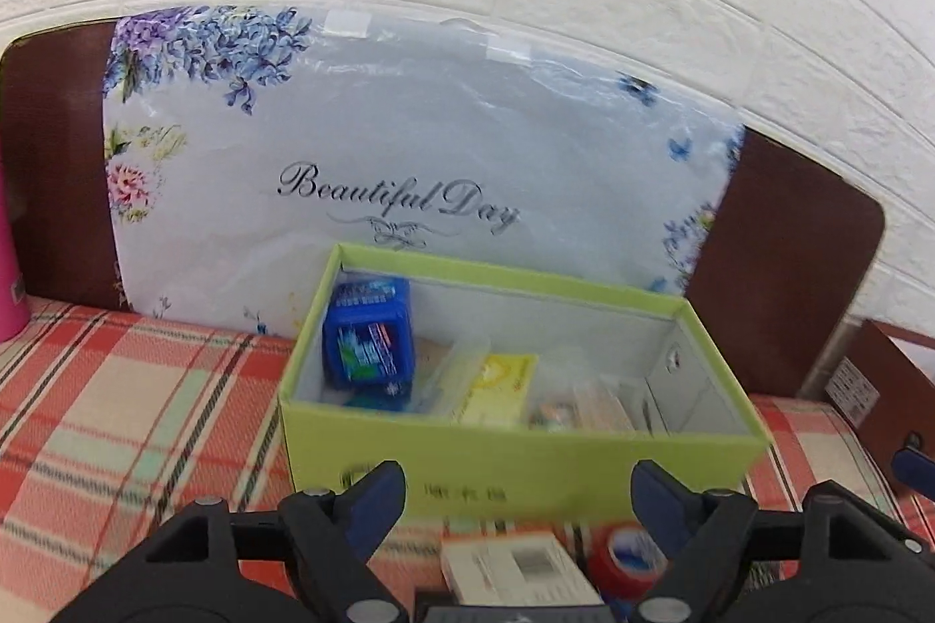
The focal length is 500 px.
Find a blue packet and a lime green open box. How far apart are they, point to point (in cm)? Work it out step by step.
Blue packet: at (369, 340), depth: about 30.1 cm
Lime green open box: at (526, 462), depth: about 24.9 cm
Offset in the image plane: about 11.6 cm
Depth offset = 30.1 - 24.9 = 5.2 cm
Distance = sqrt(offset in the image plane^2 + depth offset^2) = sqrt(11.6^2 + 5.2^2) = 12.7 cm
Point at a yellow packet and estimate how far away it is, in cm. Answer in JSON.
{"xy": [500, 387], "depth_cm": 33.3}
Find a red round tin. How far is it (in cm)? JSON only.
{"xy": [626, 560], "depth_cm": 24.7}
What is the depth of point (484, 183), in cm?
32.8
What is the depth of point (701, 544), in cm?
7.9
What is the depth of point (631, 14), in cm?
28.5
